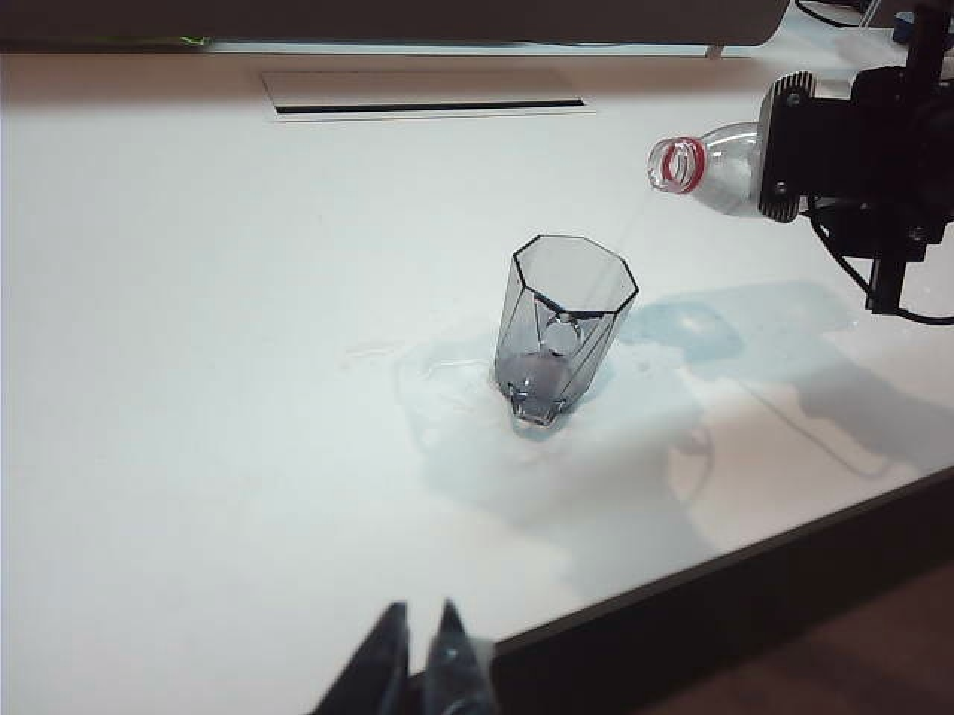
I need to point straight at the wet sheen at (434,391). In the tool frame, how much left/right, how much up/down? Left: 1.3 in, down: 6.7 in.
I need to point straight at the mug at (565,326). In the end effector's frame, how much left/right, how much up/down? Right: 2.0 in, down: 3.9 in.
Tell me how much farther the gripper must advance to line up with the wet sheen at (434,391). 13.3 in.
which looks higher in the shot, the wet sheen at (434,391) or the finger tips The wet sheen at (434,391).
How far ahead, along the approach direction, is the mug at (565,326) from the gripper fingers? 11.8 in.
